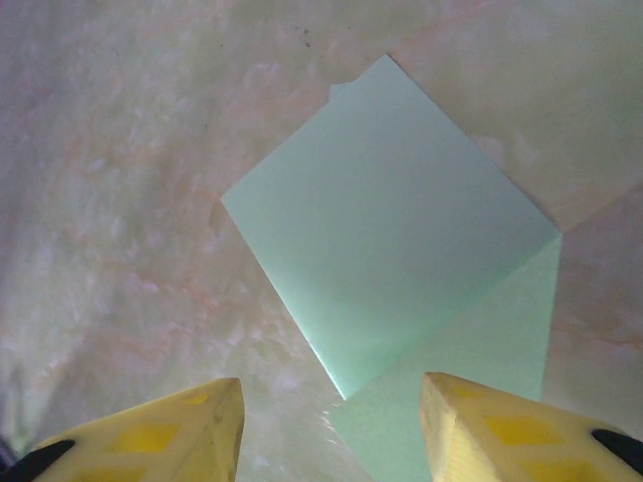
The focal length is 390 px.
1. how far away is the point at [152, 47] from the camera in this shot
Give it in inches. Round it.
11 inches
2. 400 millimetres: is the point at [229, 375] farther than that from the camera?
No
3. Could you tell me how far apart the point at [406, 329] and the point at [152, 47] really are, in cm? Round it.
26 centimetres
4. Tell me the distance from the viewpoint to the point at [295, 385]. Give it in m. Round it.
0.18 metres
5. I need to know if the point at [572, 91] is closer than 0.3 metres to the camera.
Yes
